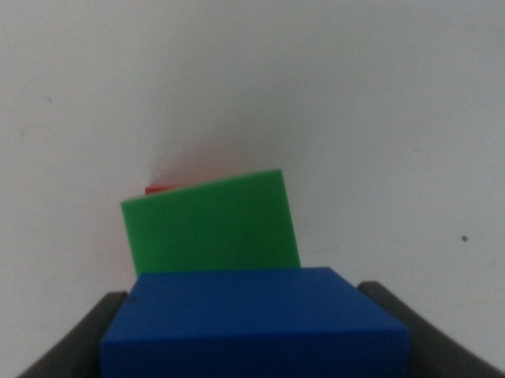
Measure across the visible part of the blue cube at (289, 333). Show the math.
Real size: about 5.5 cm
Edges: (105, 333), (407, 333)
Size in pixels = 407 - 105 = 302 px
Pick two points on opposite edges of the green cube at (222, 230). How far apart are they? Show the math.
Real size: about 4.9 cm
Edges: (130, 248), (290, 217)
Size in pixels = sqrt((290 - 130)^2 + (248 - 217)^2) = 163 px
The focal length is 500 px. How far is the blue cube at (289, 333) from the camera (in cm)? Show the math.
Distance from the camera = focal length * real size / size in pixels = 500 * 5.5 / 302 = 9.1 cm
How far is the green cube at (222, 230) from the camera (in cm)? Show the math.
Distance from the camera = focal length * real size / size in pixels = 500 * 4.9 / 163 = 15.0 cm
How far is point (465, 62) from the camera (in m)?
0.258
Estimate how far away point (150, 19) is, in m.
0.238
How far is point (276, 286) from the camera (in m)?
0.129
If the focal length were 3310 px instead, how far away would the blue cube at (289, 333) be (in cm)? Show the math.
Distance from the camera = focal length * real size / size in pixels = 3310 * 5.5 / 302 = 60.3 cm
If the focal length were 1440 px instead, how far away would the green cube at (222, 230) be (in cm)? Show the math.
Distance from the camera = focal length * real size / size in pixels = 1440 * 4.9 / 163 = 43.3 cm
